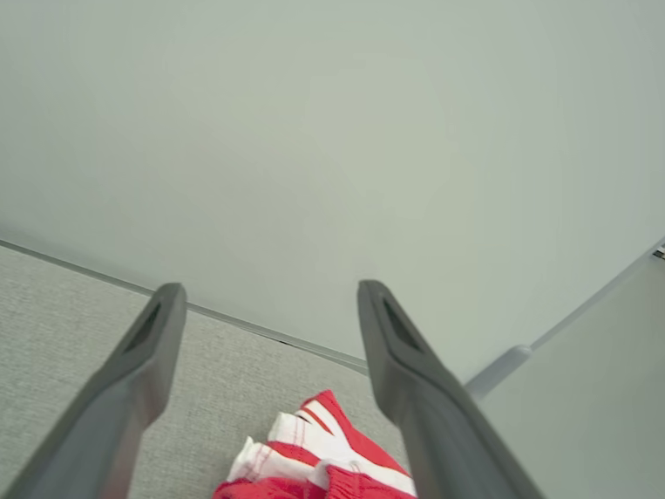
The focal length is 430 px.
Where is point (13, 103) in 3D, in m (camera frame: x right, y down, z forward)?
(-0.388, -0.182, 0.469)

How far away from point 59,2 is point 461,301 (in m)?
0.709

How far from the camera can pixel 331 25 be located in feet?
1.573

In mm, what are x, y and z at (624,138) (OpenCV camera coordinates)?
(373, -143, 623)

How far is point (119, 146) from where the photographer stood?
20.51 inches

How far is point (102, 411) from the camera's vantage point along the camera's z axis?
0.219ft

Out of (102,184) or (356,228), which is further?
(356,228)

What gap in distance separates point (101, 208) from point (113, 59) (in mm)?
211

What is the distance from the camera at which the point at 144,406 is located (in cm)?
7.8

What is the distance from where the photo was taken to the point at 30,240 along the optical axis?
0.587 meters

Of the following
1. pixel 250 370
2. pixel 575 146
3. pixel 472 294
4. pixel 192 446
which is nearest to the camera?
pixel 192 446

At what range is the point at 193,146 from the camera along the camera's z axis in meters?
0.535

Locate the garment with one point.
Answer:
(325, 498)

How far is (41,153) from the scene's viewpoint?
0.510 m

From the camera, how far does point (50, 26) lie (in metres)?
0.428

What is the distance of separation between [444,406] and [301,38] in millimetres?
483

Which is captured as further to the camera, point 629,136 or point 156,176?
point 629,136

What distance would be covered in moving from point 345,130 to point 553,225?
0.357 meters
